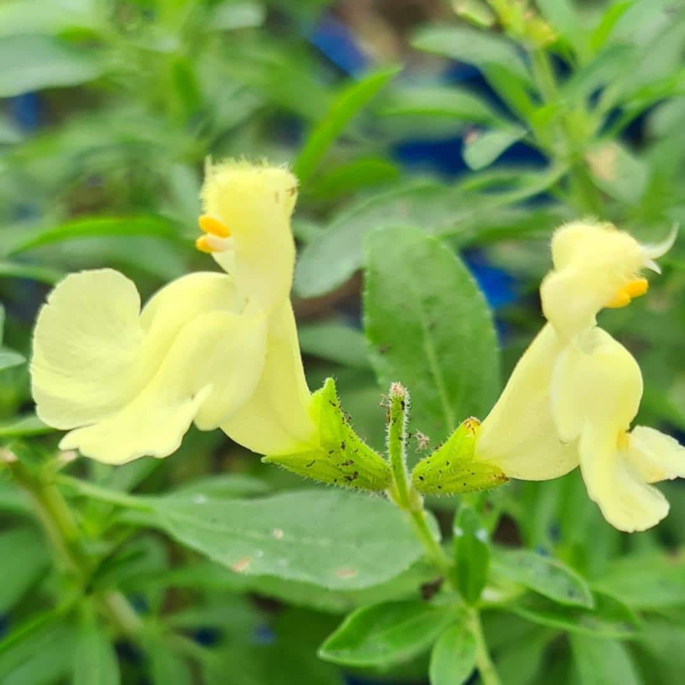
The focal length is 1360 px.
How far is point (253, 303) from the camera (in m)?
0.096
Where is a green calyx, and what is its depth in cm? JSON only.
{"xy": [337, 450], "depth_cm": 10.2}
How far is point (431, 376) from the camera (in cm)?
12.1
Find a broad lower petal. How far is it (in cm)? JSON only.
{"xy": [182, 391], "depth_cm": 9.3}
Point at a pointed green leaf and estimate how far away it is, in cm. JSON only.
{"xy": [292, 535], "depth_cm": 11.4}
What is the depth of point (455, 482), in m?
0.103
